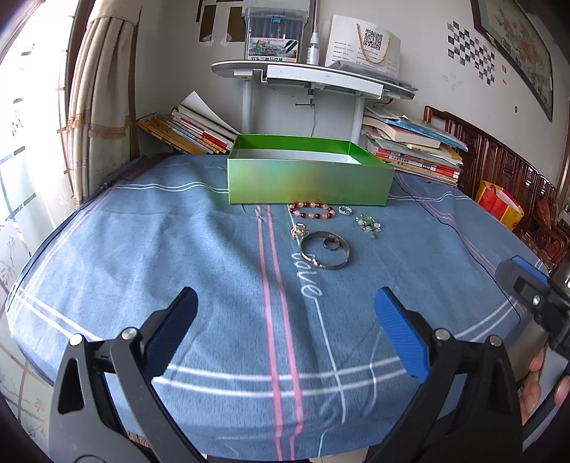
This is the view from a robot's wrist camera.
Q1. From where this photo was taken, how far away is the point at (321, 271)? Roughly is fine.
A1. 0.22 m

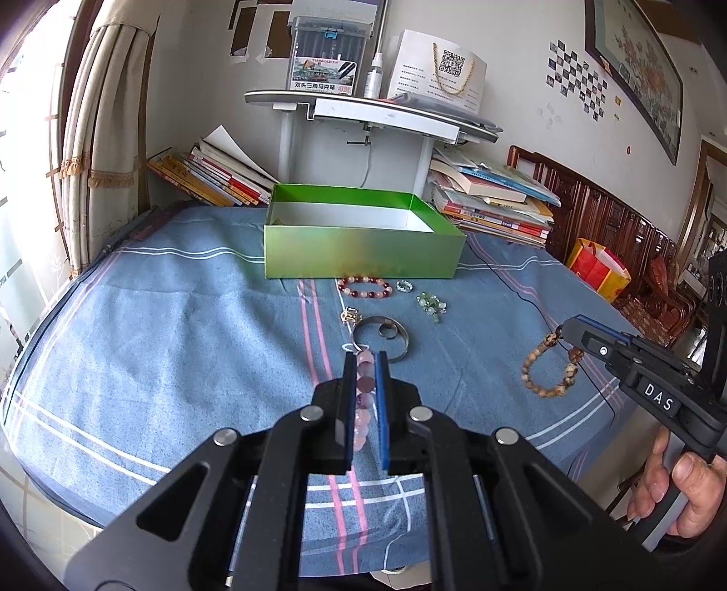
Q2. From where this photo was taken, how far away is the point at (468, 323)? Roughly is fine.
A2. 0.33 m

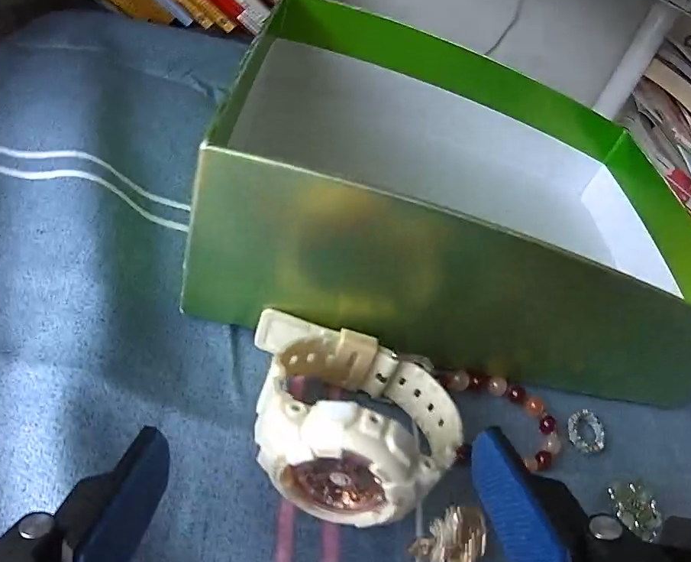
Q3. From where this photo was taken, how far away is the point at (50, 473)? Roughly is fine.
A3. 0.11 m

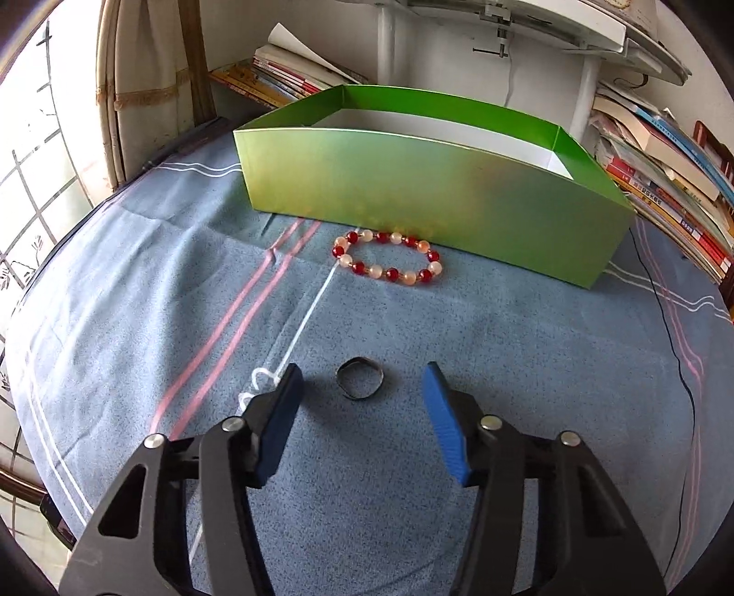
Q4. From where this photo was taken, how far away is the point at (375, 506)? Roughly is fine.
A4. 0.09 m

